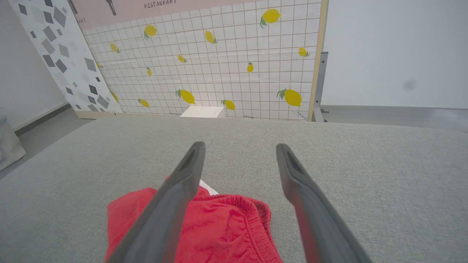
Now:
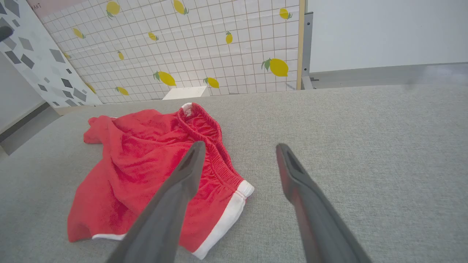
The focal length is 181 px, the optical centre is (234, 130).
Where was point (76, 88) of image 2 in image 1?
[101, 96]
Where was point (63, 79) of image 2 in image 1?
[90, 86]
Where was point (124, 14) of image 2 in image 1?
[159, 37]
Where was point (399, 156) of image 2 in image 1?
[403, 188]
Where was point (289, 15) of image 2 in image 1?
[307, 54]
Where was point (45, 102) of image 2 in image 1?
[67, 104]
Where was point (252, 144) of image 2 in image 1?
[274, 165]
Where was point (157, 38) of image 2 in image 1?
[185, 61]
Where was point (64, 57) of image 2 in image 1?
[96, 67]
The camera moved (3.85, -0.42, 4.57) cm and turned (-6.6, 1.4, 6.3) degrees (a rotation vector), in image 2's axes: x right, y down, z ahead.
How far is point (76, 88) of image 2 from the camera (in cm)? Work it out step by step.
Match in image 1: (101, 96)
Lens distortion: too large to triangulate
Depth by eye ~ 116.0 cm
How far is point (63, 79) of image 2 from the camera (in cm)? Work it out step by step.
Match in image 1: (90, 86)
Lens distortion: too large to triangulate
Depth by eye ~ 112.4 cm
